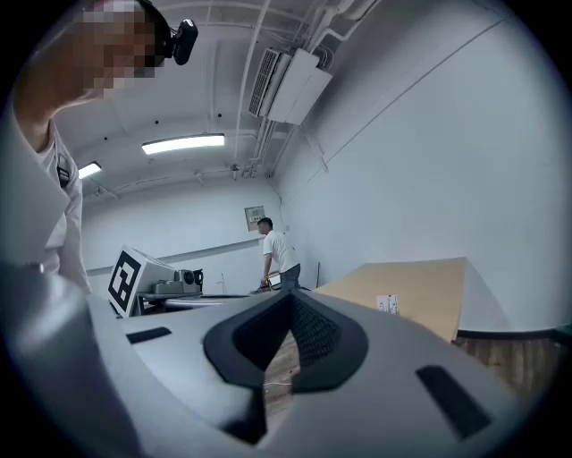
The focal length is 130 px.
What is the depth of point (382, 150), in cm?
99.0
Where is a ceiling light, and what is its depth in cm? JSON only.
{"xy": [183, 144], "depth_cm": 139.2}
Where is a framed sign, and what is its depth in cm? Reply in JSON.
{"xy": [255, 217], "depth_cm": 299.4}
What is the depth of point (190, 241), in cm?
241.6
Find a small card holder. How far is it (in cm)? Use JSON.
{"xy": [386, 305], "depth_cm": 46.9}
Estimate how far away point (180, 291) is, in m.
0.139
